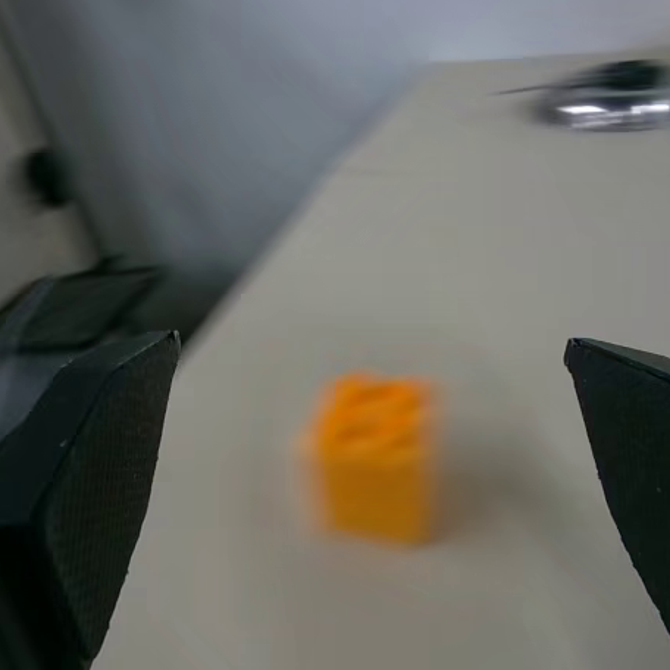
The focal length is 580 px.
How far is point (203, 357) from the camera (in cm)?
25.4
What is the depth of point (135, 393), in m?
0.081
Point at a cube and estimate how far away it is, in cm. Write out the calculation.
Pixel: (372, 457)
Edges: (370, 375), (370, 539)
Size in the image = 539 - 375 = 164 px
Physical size ≈ 4.8 cm
Distance from the camera = focal length · physical size / size in the image = 580 · 4.8 / 164 = 17.0 cm
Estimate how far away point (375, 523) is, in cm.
16.4
